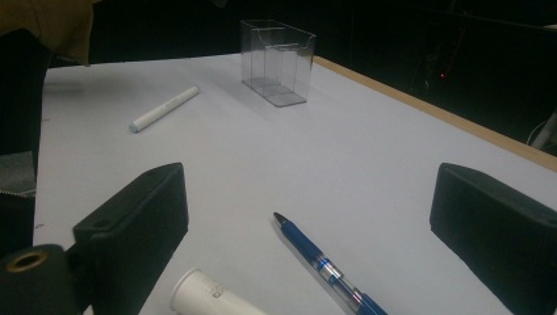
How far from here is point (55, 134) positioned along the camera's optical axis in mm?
327

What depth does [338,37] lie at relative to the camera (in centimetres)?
146.3

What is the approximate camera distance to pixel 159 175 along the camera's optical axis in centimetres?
8.2

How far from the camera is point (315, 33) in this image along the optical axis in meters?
1.362

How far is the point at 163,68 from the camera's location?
540mm

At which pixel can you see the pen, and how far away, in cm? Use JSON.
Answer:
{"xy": [325, 267], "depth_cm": 19.7}

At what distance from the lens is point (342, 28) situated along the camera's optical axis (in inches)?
57.15

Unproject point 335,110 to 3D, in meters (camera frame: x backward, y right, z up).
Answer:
(-0.440, 0.088, 0.072)

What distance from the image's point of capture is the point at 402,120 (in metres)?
0.428

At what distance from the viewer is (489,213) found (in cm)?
7.4

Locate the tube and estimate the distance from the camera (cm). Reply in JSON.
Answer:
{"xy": [210, 295], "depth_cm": 15.8}

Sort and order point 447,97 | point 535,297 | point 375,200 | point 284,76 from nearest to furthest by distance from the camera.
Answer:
point 535,297 → point 375,200 → point 284,76 → point 447,97

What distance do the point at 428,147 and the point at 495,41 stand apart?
5.466 ft

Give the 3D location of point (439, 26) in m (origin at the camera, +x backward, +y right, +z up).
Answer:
(-1.752, 0.994, 0.807)

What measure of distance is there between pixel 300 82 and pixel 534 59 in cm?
159.1

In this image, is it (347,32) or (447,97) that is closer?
(347,32)

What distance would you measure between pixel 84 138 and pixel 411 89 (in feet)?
5.553

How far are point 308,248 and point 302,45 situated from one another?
0.974ft

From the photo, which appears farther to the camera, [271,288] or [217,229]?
[217,229]
